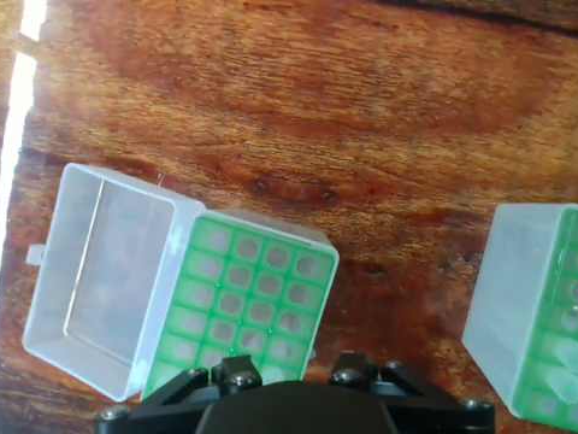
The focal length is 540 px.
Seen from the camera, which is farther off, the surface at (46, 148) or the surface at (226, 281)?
surface at (46, 148)
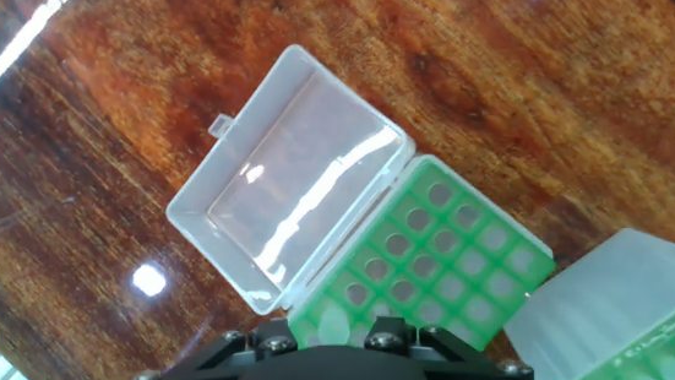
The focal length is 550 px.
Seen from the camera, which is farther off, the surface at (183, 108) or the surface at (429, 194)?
surface at (183, 108)
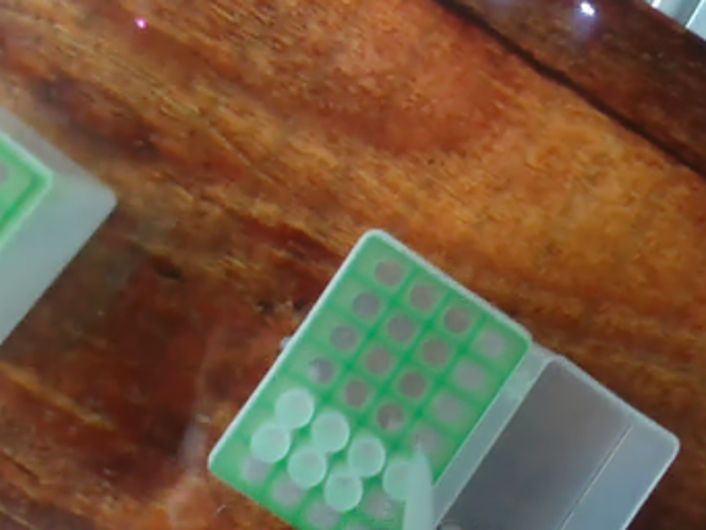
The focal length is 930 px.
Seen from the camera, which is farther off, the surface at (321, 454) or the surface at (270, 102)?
surface at (270, 102)
